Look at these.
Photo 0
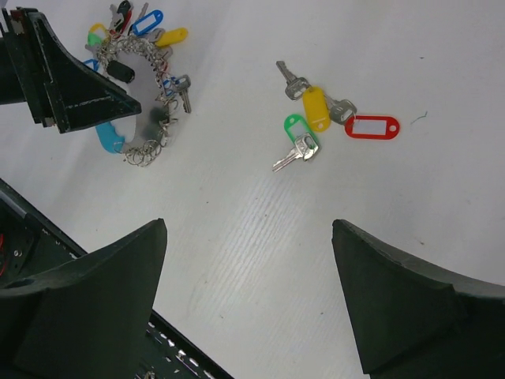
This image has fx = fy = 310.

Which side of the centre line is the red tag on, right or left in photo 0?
right

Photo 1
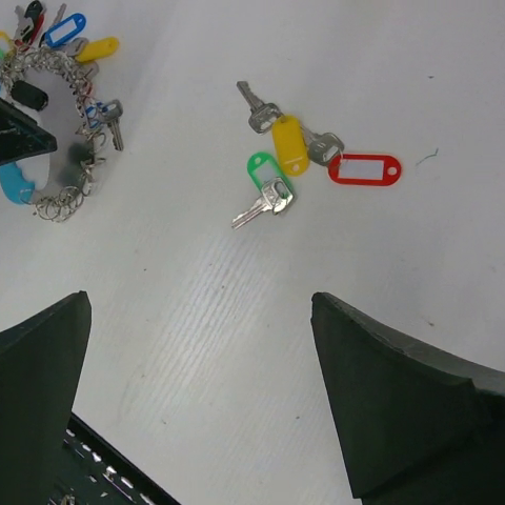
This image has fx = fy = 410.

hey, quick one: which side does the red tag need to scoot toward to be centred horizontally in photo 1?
left

